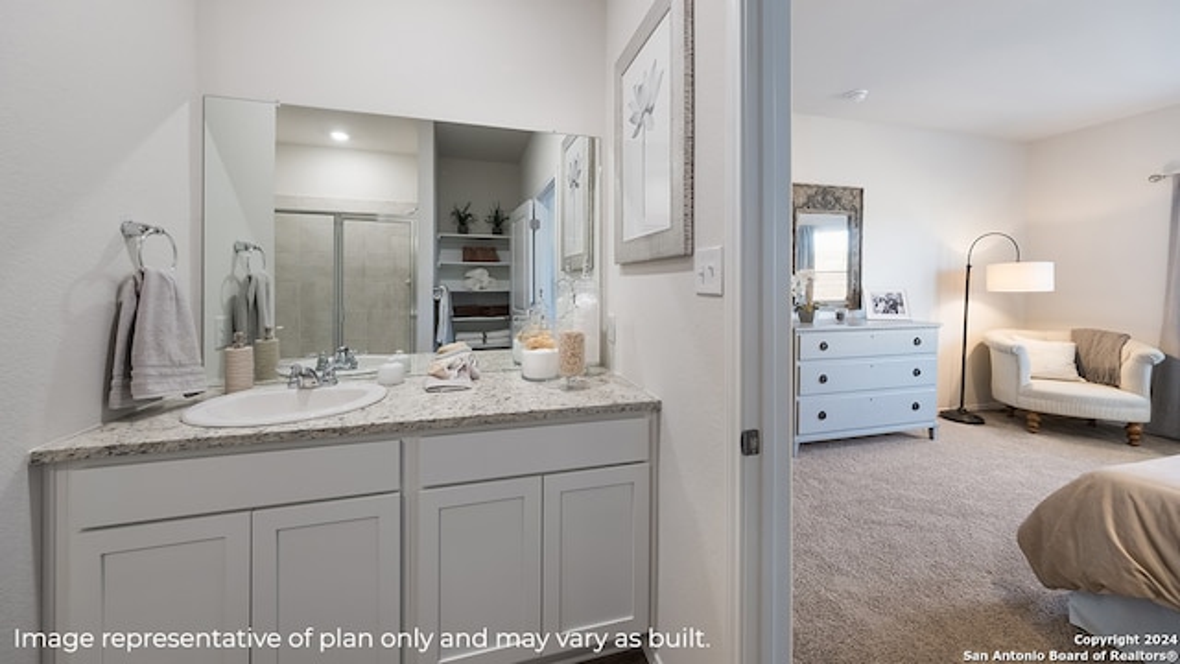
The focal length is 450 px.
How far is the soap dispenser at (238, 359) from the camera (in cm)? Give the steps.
Edges: (237, 332), (238, 391)
Real size ≈ 20.4 cm
Size in the image = √((238 - 237)² + (391 - 332)²) = 59 px
Distance = focal length × real size / size in the image = 450 × 20.4 / 59 = 155.6 cm
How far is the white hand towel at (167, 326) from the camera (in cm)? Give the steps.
Edges: (166, 270), (165, 398)
Real size ≈ 35.0 cm
Size in the image = √((166 - 165)² + (398 - 270)²) = 128 px
Distance = focal length × real size / size in the image = 450 × 35.0 / 128 = 123.0 cm
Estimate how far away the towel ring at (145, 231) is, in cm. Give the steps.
Edges: (125, 245), (177, 246)
Real size ≈ 14.6 cm
Size in the image = √((177 - 125)² + (246 - 245)²) = 52 px
Distance = focal length × real size / size in the image = 450 × 14.6 / 52 = 126.3 cm
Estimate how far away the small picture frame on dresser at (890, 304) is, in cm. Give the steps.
Edges: (866, 304), (908, 304)
Real size ≈ 35.8 cm
Size in the image = 908 - 866 = 42 px
Distance = focal length × real size / size in the image = 450 × 35.8 / 42 = 383.6 cm
